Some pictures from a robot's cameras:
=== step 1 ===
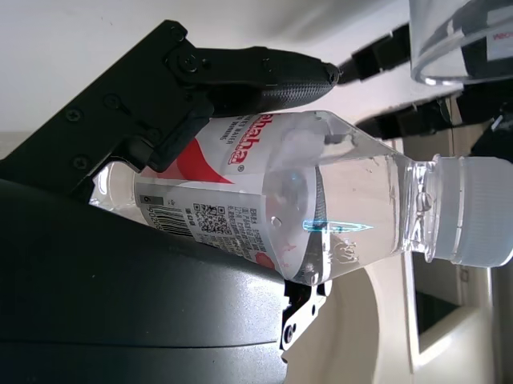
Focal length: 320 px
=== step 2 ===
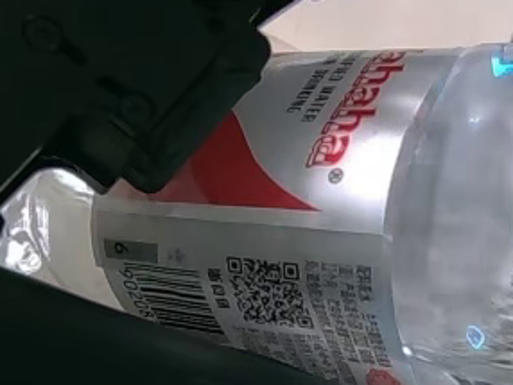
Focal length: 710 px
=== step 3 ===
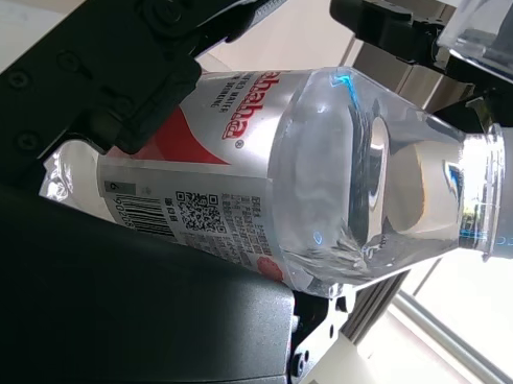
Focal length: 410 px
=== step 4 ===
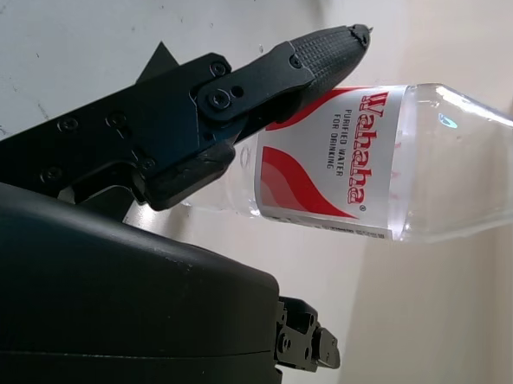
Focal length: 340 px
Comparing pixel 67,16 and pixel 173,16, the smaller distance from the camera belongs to pixel 67,16.
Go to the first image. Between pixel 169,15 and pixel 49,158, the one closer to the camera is pixel 49,158.
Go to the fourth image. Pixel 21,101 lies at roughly 11.2 centimeters from the camera.
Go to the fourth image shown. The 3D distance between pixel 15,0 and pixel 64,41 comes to 1.7 centimeters.
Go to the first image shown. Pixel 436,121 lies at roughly 27.5 centimeters from the camera.
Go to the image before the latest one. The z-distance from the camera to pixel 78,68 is 7.4 centimeters.
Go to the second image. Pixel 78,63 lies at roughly 8.1 centimeters from the camera.
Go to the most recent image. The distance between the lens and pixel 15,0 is 10.7 centimeters.
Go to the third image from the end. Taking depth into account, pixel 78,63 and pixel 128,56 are 0.5 centimeters apart.
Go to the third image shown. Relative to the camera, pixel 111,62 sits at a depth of 7.7 centimeters.
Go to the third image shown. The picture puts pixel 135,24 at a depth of 7.9 centimeters.
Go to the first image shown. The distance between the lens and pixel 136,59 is 7.8 centimeters.
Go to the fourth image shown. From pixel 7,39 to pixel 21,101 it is 1.9 centimeters.
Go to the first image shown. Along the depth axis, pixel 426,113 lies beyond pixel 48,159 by 21.3 centimeters.
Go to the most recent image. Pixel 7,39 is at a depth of 10.6 centimeters.
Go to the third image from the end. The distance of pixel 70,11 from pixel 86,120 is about 1.2 centimeters.
